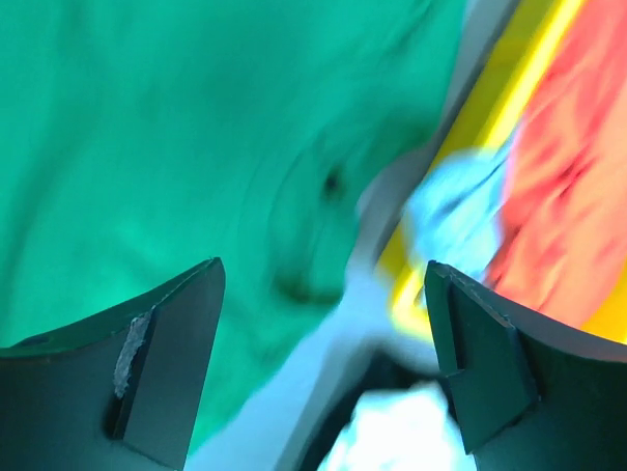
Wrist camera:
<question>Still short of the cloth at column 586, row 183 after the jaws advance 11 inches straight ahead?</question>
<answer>No.</answer>
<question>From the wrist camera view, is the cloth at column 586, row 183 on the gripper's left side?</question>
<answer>No.</answer>
